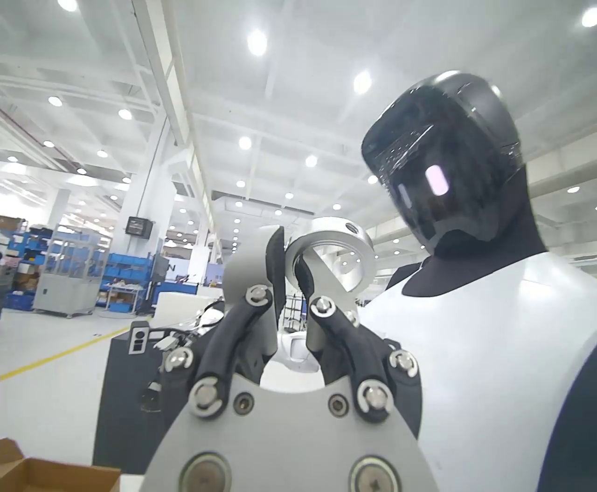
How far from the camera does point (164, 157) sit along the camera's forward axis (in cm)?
518.8

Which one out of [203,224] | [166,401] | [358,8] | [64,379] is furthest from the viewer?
[203,224]

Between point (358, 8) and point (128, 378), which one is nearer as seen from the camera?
point (128, 378)

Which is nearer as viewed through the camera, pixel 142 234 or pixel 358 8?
pixel 358 8

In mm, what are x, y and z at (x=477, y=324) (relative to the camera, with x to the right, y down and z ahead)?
(166, 68, 190)

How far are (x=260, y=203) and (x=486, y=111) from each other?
781.4cm

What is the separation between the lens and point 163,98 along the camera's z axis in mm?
3880

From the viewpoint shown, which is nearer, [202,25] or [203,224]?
[202,25]

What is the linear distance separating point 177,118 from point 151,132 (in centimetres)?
114.2

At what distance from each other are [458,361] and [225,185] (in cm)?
763.3

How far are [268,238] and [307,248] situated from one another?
0.091 feet

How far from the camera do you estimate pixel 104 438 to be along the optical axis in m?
0.942

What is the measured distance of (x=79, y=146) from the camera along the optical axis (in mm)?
5359

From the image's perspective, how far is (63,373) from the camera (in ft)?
7.338

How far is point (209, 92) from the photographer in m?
4.218

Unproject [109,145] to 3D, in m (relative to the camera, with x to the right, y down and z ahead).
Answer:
(-4.524, -2.584, 5.326)

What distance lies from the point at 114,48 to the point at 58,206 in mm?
4938

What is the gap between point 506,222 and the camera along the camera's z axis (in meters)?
0.245

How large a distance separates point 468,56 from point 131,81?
583.2 cm

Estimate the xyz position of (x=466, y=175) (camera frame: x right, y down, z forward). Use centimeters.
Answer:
(19.9, -8.3, 24.4)

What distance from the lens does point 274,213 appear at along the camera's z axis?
787.6cm

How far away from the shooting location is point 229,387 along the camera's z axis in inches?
2.43

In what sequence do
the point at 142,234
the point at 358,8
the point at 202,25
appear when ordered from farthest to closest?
the point at 142,234 → the point at 202,25 → the point at 358,8
